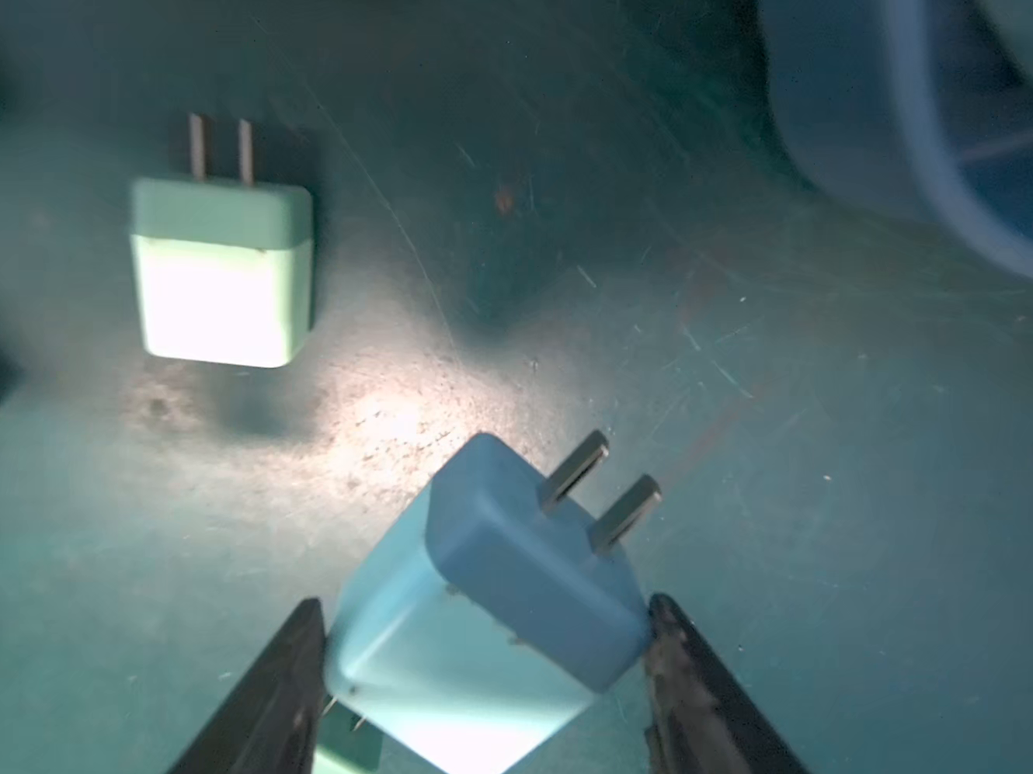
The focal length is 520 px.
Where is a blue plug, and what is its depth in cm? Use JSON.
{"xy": [489, 625], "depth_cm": 8.1}
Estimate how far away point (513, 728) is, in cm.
9.1
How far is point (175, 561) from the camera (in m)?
0.191
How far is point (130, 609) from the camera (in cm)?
19.6
